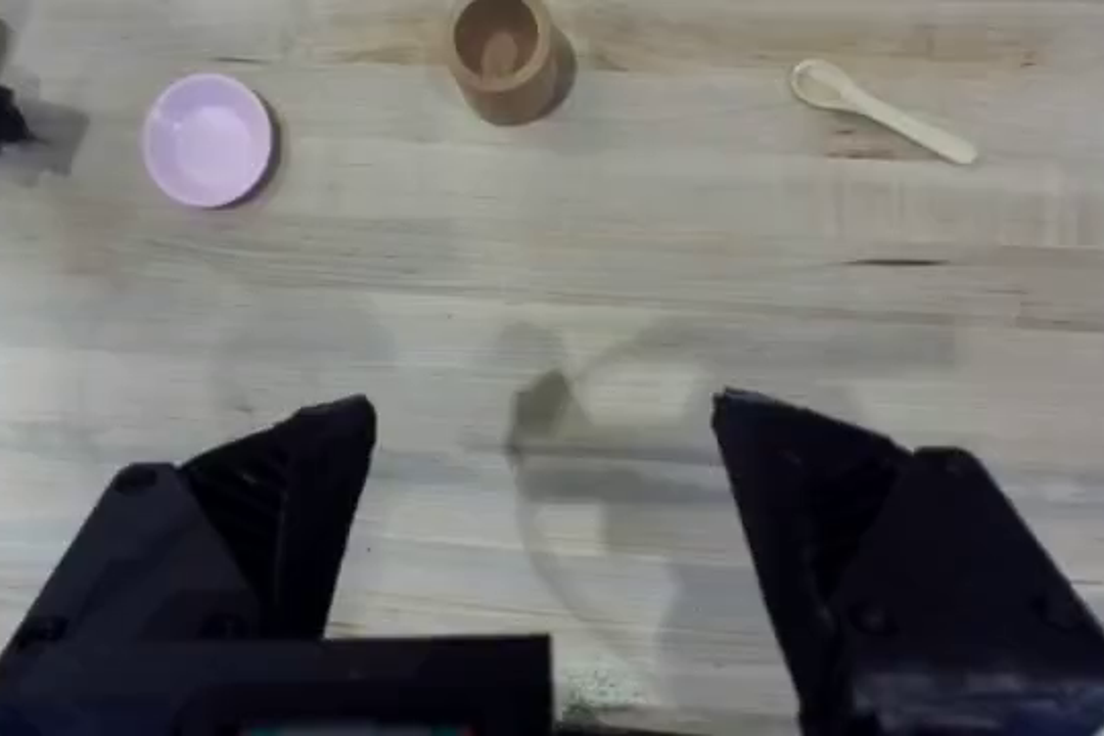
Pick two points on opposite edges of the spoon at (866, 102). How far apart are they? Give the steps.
Real size: about 10.9 cm
Endpoints: (792, 73), (976, 147)
Size in pixels = sqrt((976 - 792)^2 + (147 - 73)^2) = 198 px
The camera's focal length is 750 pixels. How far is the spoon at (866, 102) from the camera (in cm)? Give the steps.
Distance = focal length * real size / size in pixels = 750 * 10.9 / 198 = 41.3 cm
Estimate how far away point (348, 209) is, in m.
0.446
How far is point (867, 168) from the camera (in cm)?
42.4
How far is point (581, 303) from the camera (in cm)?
43.5
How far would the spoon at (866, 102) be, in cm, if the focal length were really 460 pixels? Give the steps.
Distance = focal length * real size / size in pixels = 460 * 10.9 / 198 = 25.3 cm
